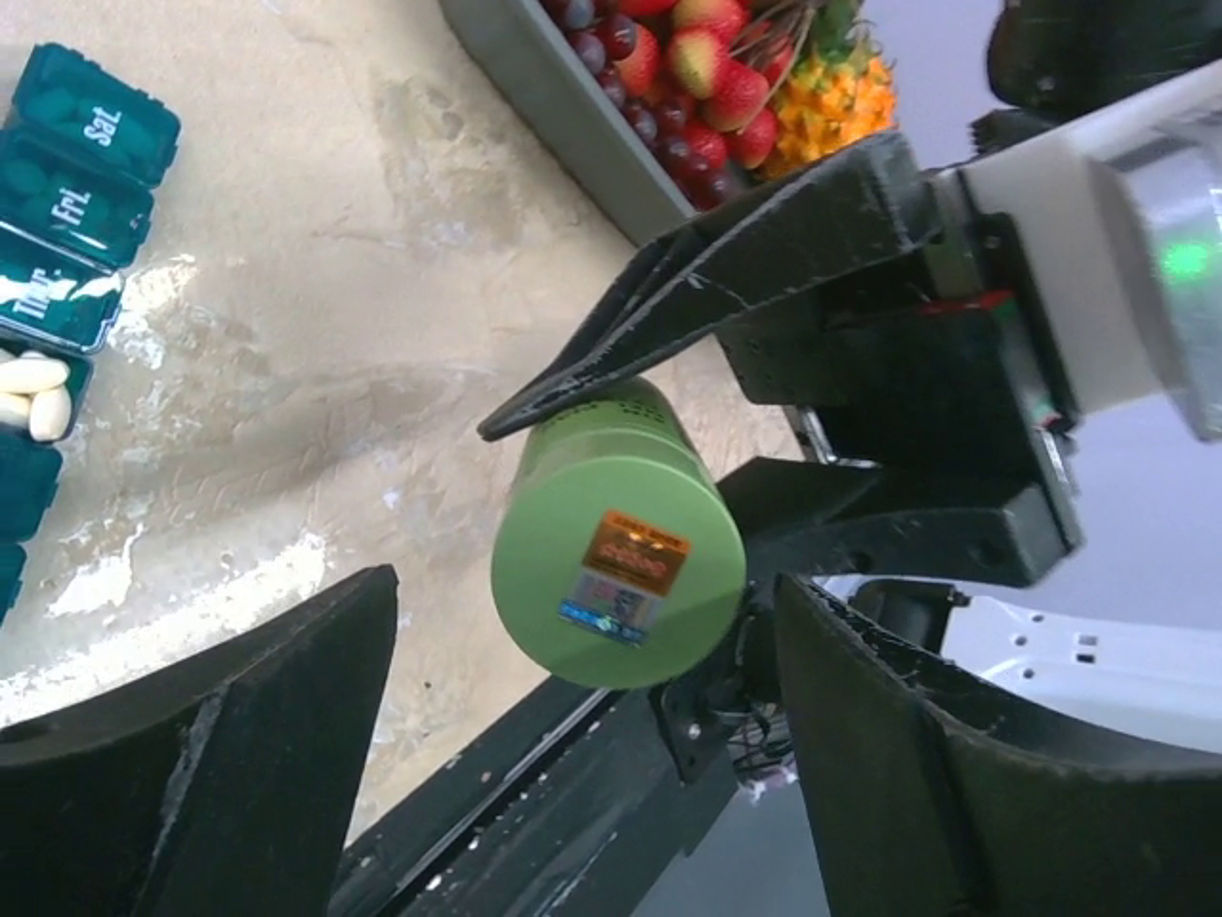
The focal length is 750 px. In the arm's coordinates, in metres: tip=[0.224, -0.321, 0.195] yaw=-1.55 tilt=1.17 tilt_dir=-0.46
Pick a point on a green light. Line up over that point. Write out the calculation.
Green light: at (1186, 258)
Where the gripper would land: (582, 587)
Offset right in the image ≈ 0.012 m
Offset up in the image ≈ 0.046 m
Image right, in the arm's axes = (cos(yaw), sin(yaw)) = (cos(-1.55), sin(-1.55)) = (0.021, -1.000)
Image up, in the arm's axes = (-sin(yaw), cos(yaw)) = (1.000, 0.021)
Move = offset right × image right + offset up × image up = 0.012 × (0.021, -1.000) + 0.046 × (1.000, 0.021) = (0.046, -0.011) m
Goal = tip + move = (0.224, -0.321) + (0.046, -0.011) = (0.270, -0.332) m
Length of the move = √(0.046² + (-0.011)²) = 0.047 m
Lined up to begin with (within 0.02 m)? 0.047 ≥ 0.02, so no
